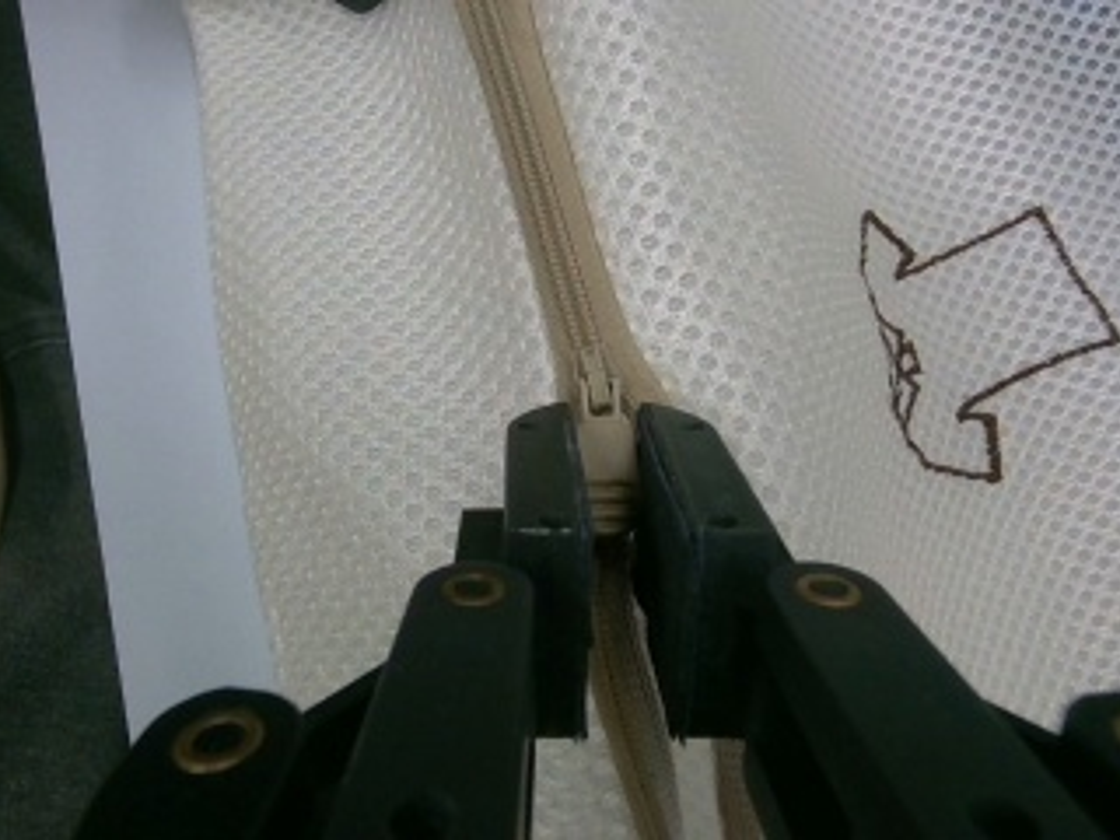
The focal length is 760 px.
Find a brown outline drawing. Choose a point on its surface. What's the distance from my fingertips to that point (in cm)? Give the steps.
Where the fingertips would meet: pixel (597, 463), depth ≈ 11.2 cm
Brown outline drawing: pixel (908, 271), depth ≈ 16.8 cm
Forward = object depth - fingertip depth = 16.8 - 11.2 = 5.6 cm
Right of the fingertips ≈ 7.3 cm
Down from the fingertips ≈ -3.9 cm
Total distance = √(forward² + right² + down²) = √(5.6² + 7.3² + (-3.9)²) = 10.0 cm
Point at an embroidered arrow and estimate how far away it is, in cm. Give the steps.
Pixel: (988, 309)
Edges: (891, 357), (1102, 310)
Size in the image = √((1102 - 891)² + (357 - 310)²) = 216 px
True size ≈ 4.5 cm
Depth = focal length × true size / size in the image = 760 × 4.5 / 216 = 15.8 cm
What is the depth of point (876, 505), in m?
0.148
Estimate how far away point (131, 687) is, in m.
0.142
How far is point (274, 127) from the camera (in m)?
0.150
